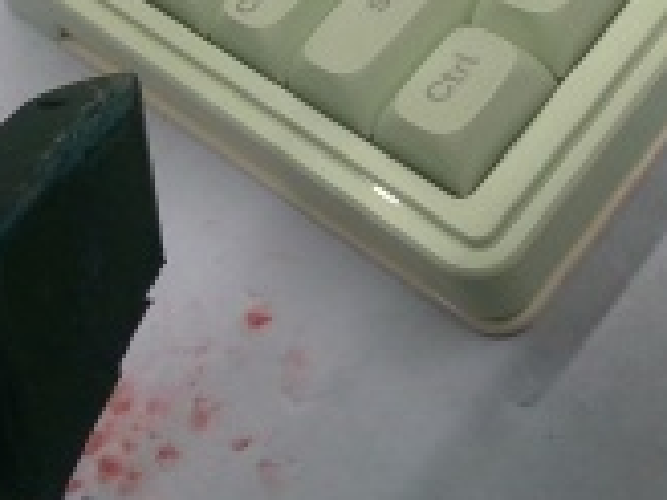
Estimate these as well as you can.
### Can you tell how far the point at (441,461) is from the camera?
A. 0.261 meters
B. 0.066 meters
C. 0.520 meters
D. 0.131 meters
D

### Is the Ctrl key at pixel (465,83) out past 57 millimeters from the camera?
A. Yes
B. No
A

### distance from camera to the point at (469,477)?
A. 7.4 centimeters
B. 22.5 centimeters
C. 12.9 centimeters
C

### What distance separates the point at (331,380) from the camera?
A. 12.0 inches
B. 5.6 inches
B

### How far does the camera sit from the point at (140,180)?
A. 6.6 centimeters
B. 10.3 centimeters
B

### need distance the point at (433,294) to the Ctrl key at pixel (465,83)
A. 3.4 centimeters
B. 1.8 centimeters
A

